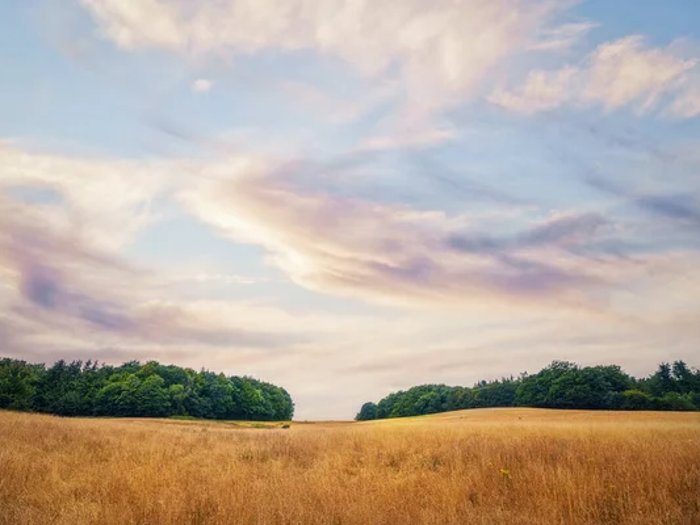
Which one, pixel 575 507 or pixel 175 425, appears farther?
pixel 175 425

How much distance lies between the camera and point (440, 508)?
754 cm

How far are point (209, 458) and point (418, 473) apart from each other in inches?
284

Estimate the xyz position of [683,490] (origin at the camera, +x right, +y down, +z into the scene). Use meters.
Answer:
(7.05, 4.84, 8.67)

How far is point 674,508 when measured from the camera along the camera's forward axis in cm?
755

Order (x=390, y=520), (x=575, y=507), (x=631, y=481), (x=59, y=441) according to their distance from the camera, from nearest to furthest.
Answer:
(x=390, y=520), (x=575, y=507), (x=631, y=481), (x=59, y=441)

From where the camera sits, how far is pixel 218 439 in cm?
2348

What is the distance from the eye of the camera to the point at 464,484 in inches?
368

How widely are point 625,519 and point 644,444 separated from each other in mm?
7549

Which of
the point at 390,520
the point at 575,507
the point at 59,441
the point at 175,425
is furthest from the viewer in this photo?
the point at 175,425

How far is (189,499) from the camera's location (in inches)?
287

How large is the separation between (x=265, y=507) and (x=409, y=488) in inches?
157

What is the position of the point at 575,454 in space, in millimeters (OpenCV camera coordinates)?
(6944, 5952, 12506)

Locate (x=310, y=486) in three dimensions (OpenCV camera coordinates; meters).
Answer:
(-0.90, 5.05, 8.90)

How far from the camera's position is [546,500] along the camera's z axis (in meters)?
8.04

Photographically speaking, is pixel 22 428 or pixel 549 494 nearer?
pixel 549 494

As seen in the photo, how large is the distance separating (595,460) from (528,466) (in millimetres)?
2191

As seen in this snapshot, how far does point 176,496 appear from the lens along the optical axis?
731 cm

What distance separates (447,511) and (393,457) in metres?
8.03

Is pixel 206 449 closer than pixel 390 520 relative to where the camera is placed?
No

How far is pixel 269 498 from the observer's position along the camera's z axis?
24.4ft

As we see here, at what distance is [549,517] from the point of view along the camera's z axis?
709 centimetres

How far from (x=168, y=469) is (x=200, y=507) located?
4.46 meters
